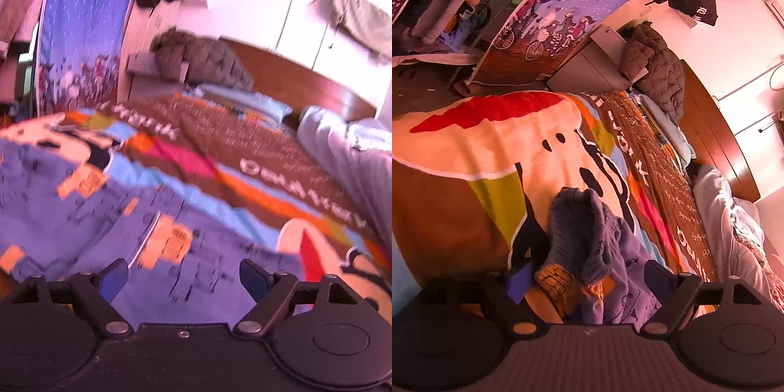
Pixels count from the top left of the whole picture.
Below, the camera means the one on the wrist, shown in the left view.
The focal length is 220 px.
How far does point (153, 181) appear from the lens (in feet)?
1.11

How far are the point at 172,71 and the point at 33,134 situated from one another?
1126 millimetres

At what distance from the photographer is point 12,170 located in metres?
0.19

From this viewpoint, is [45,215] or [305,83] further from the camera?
[305,83]

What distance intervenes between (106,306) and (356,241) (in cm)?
50.8

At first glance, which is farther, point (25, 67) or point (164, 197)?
point (25, 67)

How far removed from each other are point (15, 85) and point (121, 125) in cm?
73.9

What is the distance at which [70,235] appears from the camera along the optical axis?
0.597 feet

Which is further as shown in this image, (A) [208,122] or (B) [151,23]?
(B) [151,23]

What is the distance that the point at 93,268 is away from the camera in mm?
158

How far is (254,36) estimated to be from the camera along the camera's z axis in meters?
1.51

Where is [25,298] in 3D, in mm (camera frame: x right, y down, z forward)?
(-67, 40, 63)

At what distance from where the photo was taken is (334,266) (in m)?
0.30

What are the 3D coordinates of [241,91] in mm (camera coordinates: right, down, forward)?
(322, -729, 1435)

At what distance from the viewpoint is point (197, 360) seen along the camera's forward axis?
43 mm

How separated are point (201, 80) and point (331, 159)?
954mm

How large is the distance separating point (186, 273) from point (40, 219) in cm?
15.2

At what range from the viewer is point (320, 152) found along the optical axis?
870mm

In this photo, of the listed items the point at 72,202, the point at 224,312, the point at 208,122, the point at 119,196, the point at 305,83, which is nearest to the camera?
the point at 224,312

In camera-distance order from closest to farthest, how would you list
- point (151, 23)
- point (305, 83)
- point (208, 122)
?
point (208, 122), point (151, 23), point (305, 83)

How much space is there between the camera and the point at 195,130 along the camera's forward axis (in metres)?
0.65

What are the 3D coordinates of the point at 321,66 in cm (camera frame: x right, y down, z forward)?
(108.3, -111.9, 146.2)

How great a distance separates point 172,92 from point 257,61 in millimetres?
789
